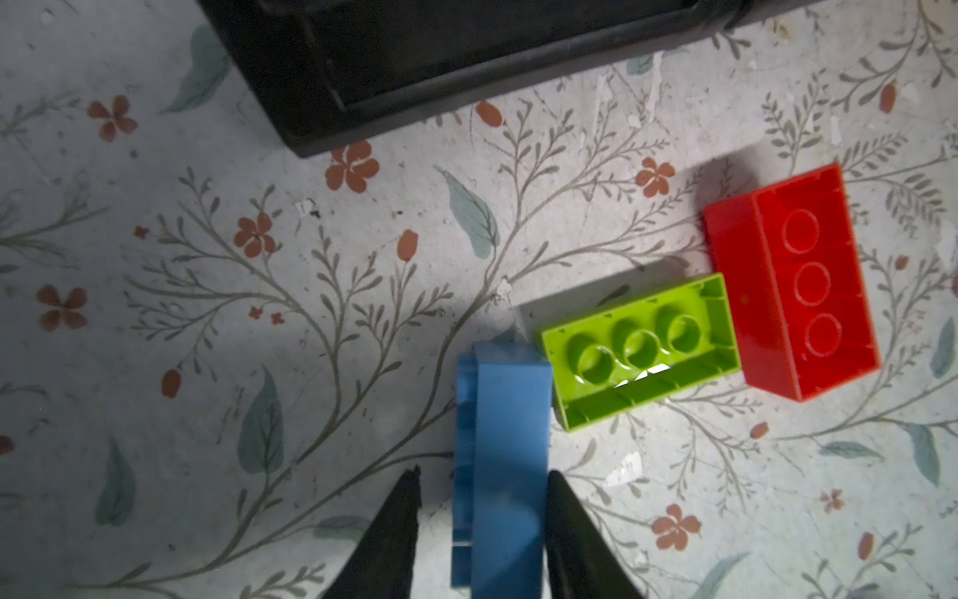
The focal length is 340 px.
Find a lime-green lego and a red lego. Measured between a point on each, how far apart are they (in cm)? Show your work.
Lime-green lego: pixel (636, 352), depth ≈ 11.3 cm
Red lego: pixel (780, 231), depth ≈ 10.3 cm
Offset in the image plane ≈ 5.4 cm
Depth offset = 11.3 − 10.3 = 1.0 cm
Total distance = √(offset in the image plane² + depth offset²) = √(5.4² + 1.0²) = 5.5 cm
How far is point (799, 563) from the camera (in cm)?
13.4
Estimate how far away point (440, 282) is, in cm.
11.3
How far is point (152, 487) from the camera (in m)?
0.105
